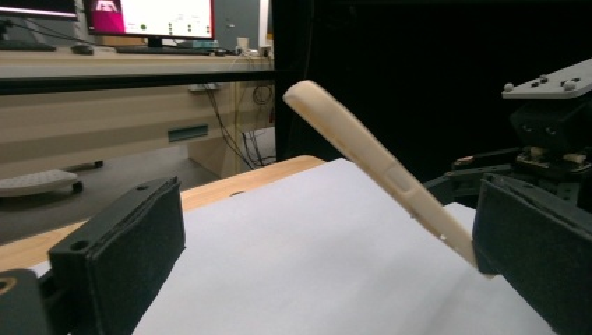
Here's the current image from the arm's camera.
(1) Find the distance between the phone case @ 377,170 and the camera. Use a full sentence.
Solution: The range from the camera to the phone case @ 377,170 is 15.5 centimeters.
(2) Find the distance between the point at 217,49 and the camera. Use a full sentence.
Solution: The range from the camera to the point at 217,49 is 171.1 centimeters.
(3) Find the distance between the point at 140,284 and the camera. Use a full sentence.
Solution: The range from the camera to the point at 140,284 is 7.1 centimeters.
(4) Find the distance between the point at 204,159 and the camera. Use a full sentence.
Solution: The range from the camera to the point at 204,159 is 202.7 centimeters.
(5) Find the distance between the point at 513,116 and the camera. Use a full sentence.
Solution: The range from the camera to the point at 513,116 is 22.2 centimeters.
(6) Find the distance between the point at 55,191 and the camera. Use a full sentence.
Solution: The range from the camera to the point at 55,191 is 165.0 centimeters.
